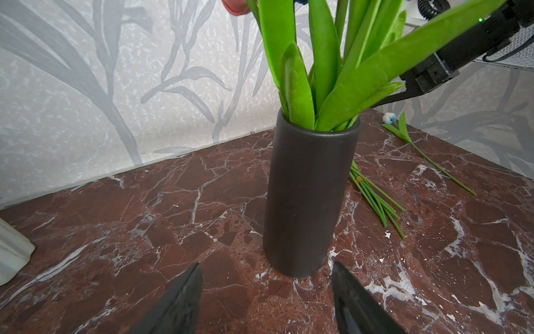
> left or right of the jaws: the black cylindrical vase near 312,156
right
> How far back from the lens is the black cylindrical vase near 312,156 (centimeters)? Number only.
15.3
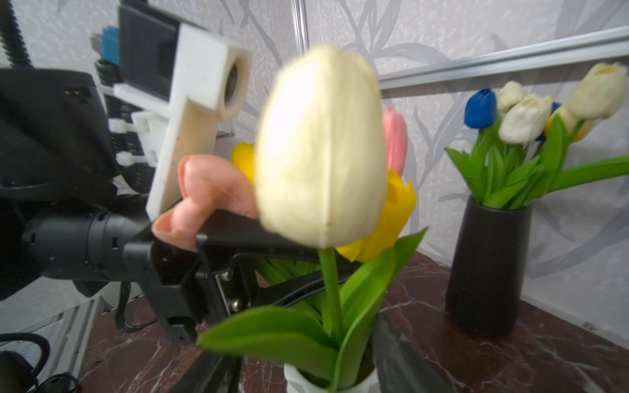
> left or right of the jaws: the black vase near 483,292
right
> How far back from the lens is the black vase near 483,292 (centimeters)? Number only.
33.6
